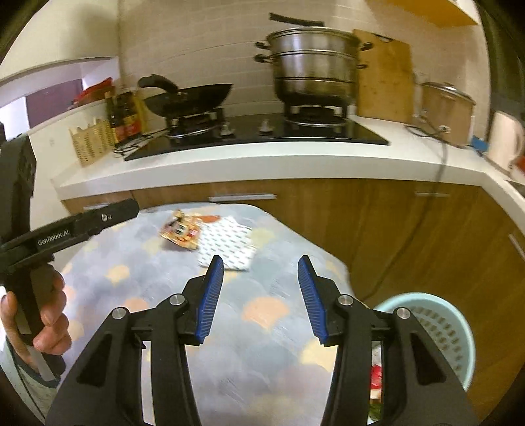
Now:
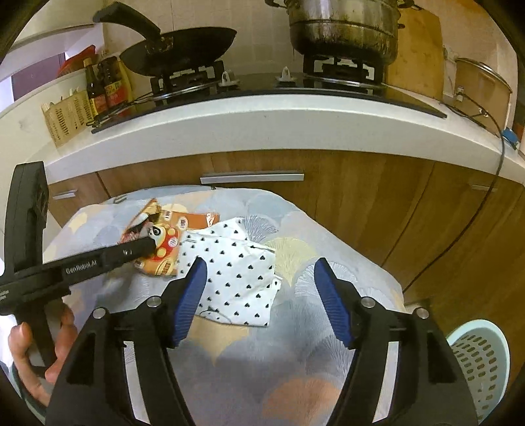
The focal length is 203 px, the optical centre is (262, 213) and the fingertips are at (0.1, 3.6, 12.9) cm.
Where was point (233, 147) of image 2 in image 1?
[230, 178]
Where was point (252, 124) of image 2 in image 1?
[244, 164]
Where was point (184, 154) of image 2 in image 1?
[197, 182]
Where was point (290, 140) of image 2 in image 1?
[272, 173]
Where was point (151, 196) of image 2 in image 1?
[175, 208]
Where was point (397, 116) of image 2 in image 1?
[348, 150]
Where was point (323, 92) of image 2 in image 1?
[290, 140]
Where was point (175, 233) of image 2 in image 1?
[194, 228]
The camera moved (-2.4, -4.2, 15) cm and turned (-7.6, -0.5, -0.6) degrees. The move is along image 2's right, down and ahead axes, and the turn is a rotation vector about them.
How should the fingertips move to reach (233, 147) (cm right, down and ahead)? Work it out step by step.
Same point in image 1: (230, 178)
Lens distortion: small
Without the rotation = (230, 178) rotated by (7.6, 0.5, 0.6) degrees = (231, 149)
Shift in x = 231 - 233 = -2 px, too small to triangulate
Estimated depth: about 23.5 cm
Right of the camera: about -3.5 cm
Down from the camera: about -8.0 cm
Offset = (right, down, depth) - fingertips = (-3.5, -8.0, 23.5) - (0.1, 3.6, 12.9) = (-3.6, -11.6, 10.6) cm
Between the fingers? no
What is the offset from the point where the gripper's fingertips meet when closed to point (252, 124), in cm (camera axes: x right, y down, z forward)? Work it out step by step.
Same point in image 1: (244, 164)
Lens distortion: too large to triangulate
Estimated depth: about 21.2 cm
Right of the camera: about -1.1 cm
Down from the camera: about -10.0 cm
Offset = (right, down, depth) - fingertips = (-1.1, -10.0, 21.2) - (0.1, 3.6, 12.9) = (-1.2, -13.6, 8.3) cm
Between the fingers? no
